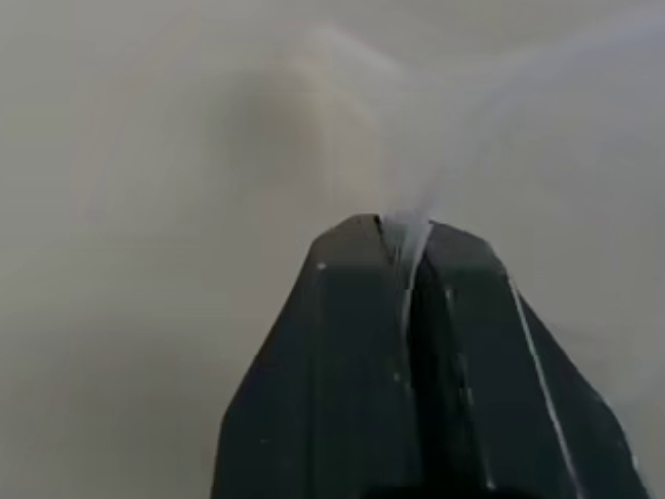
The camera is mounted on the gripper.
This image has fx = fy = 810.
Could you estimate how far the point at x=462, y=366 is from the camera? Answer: 2.6 inches
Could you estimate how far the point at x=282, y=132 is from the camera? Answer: 5.3 inches
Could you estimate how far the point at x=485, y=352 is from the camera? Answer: 2.6 inches
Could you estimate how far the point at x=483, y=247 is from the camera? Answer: 3.1 inches
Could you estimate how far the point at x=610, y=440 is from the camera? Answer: 2.5 inches
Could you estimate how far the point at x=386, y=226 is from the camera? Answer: 3.3 inches
